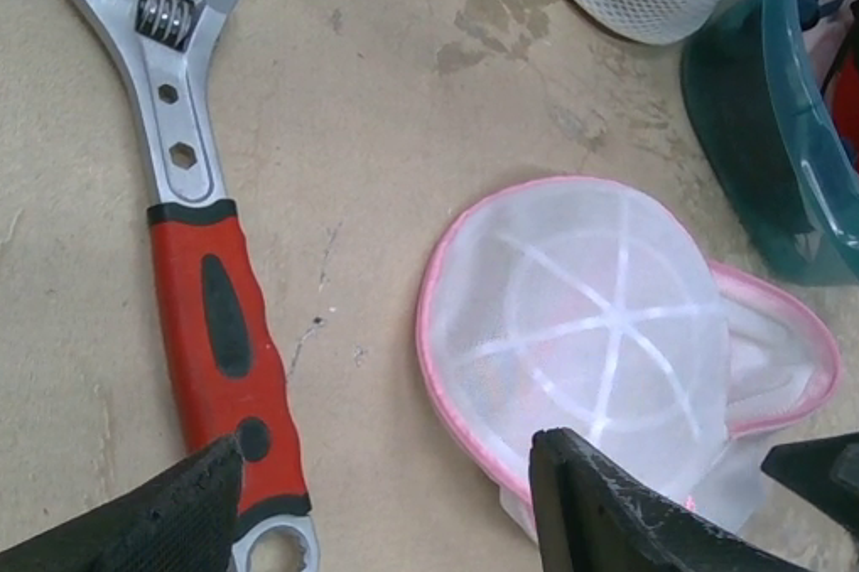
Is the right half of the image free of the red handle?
yes
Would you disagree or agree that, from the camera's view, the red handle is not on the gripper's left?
disagree
